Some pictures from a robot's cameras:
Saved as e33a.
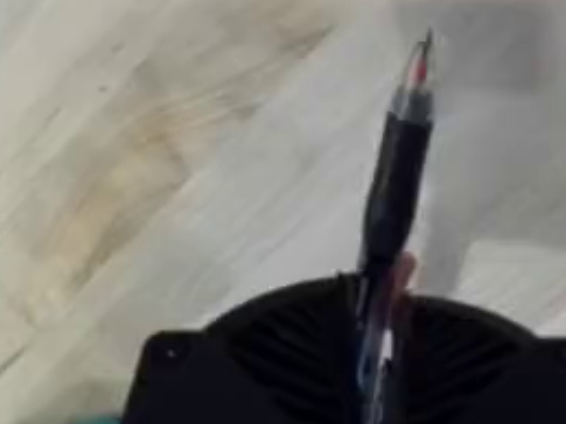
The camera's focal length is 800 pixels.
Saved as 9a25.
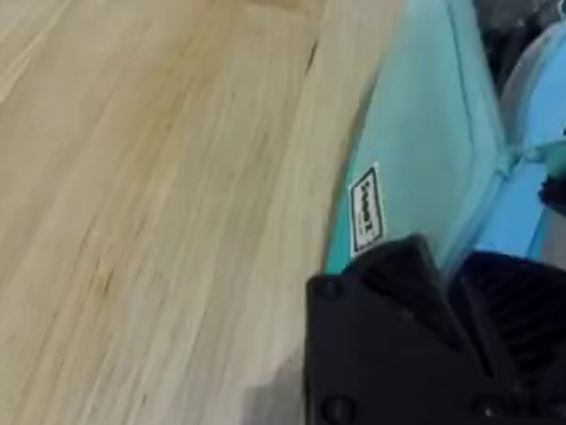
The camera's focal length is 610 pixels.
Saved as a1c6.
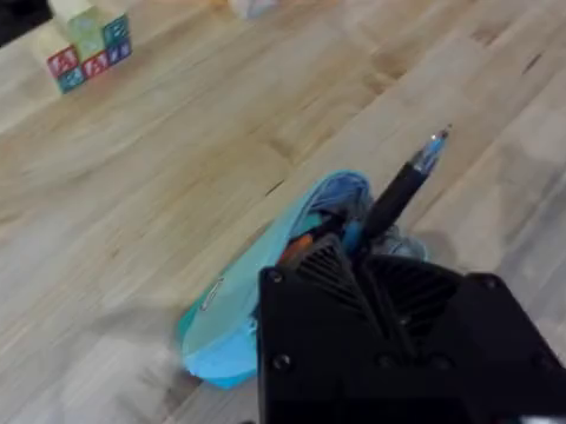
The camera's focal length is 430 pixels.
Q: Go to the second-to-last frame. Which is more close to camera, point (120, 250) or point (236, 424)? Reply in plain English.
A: Point (236, 424), I think.
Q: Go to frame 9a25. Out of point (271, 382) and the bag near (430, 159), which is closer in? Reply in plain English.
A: It looks like the bag near (430, 159) is nearer.
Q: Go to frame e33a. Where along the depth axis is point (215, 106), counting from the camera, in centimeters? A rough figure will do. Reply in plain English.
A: Roughly 32 cm from the viewpoint.
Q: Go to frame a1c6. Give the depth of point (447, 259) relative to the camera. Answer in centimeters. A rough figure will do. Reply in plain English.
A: I'd say 48 cm.
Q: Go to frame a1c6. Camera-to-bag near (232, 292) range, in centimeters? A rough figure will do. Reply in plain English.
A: It's 35 cm away.
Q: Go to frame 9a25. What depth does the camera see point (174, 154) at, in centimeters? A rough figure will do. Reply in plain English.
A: Looks like 29 cm.
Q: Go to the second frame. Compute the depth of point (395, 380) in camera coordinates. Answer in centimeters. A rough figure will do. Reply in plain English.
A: Somewhere near 13 cm.
